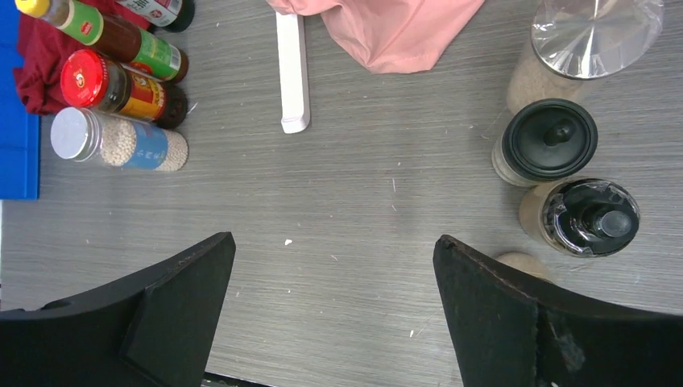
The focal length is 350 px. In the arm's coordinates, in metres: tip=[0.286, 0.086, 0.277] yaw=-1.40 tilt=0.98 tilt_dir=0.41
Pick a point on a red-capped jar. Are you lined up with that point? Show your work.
Red-capped jar: at (103, 86)
Spot straight below the gripper: (409, 227)
Offset right in the picture ~ -0.313 m
Offset up in the picture ~ 0.154 m
Picture right, in the arm's axes = (cos(yaw), sin(yaw)) = (cos(-1.40), sin(-1.40)) = (0.170, -0.985)
Picture up, in the arm's axes = (-sin(yaw), cos(yaw)) = (0.985, 0.170)
Move = offset right * picture right + offset up * picture up = -0.313 * (0.170, -0.985) + 0.154 * (0.985, 0.170) = (0.098, 0.334) m
Target = tip + move = (0.286, 0.086) + (0.098, 0.334) = (0.384, 0.420) m
Length of the move = sqrt(0.098**2 + 0.334**2) = 0.348 m
Lined up (within 0.02 m)? 0.348 >= 0.02, so no
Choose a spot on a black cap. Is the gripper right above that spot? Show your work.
Black cap: at (551, 132)
Spot straight below the gripper: (409, 227)
Offset right in the picture ~ 0.114 m
Offset up in the picture ~ 0.068 m
Picture right, in the arm's axes = (cos(yaw), sin(yaw)) = (cos(-1.40), sin(-1.40)) = (0.170, -0.985)
Picture up, in the arm's axes = (-sin(yaw), cos(yaw)) = (0.985, 0.170)
Move = offset right * picture right + offset up * picture up = 0.114 * (0.170, -0.985) + 0.068 * (0.985, 0.170) = (0.086, -0.101) m
Target = tip + move = (0.286, 0.086) + (0.086, -0.101) = (0.372, -0.015) m
Length of the move = sqrt(0.086**2 + (-0.101)**2) = 0.133 m
Lined up (within 0.02 m)? 0.133 >= 0.02, so no
